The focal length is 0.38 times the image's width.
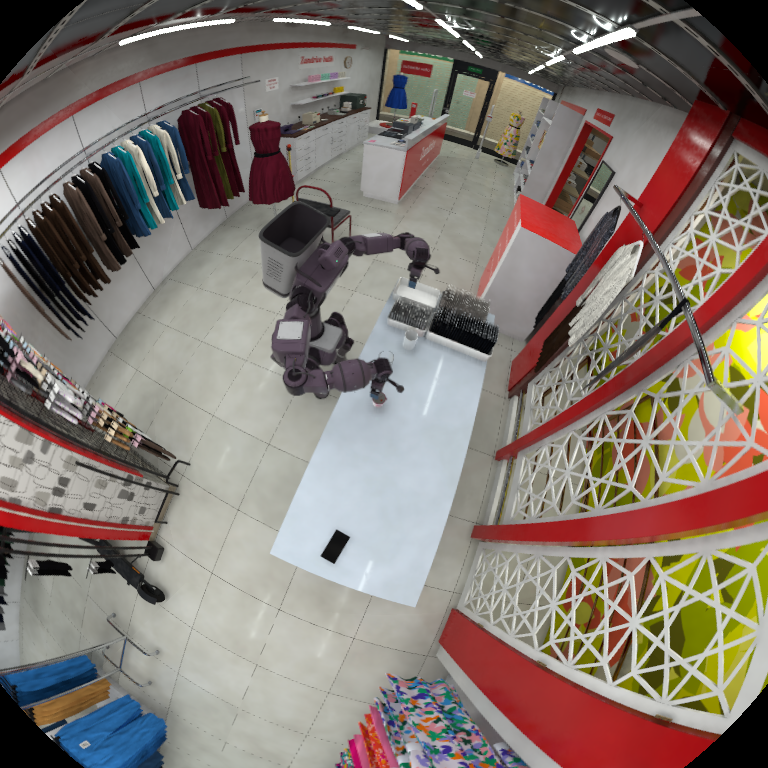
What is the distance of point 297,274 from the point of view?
124.4cm

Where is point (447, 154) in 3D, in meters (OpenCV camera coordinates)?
(1.467, -5.301, 5.227)

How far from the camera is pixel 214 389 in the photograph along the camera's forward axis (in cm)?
222.9

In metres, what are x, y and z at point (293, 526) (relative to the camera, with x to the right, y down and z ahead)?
(-0.405, 0.638, 1.166)

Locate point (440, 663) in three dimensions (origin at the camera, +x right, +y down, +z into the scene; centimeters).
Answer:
(42.0, 207.9, 145.0)

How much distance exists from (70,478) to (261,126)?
10.343ft

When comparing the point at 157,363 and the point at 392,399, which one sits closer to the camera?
the point at 392,399

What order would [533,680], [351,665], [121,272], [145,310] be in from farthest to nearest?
1. [145,310]
2. [121,272]
3. [351,665]
4. [533,680]

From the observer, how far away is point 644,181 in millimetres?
1139

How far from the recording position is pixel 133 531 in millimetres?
1331

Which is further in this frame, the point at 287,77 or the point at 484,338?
the point at 287,77

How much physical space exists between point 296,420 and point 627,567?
2720 millimetres

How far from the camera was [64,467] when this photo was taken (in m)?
0.775

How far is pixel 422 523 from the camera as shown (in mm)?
1236

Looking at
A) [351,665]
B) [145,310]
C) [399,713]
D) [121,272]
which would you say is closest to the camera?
[399,713]

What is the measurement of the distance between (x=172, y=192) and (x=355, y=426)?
2836 millimetres

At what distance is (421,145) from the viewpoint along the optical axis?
3396mm

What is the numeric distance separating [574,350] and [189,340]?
322.9cm

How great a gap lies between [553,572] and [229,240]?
4.401 m

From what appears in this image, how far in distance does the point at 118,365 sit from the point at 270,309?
71.76 inches

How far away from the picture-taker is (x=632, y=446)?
1717mm

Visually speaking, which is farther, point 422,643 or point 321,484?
point 422,643

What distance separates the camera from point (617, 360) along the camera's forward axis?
2.504ft
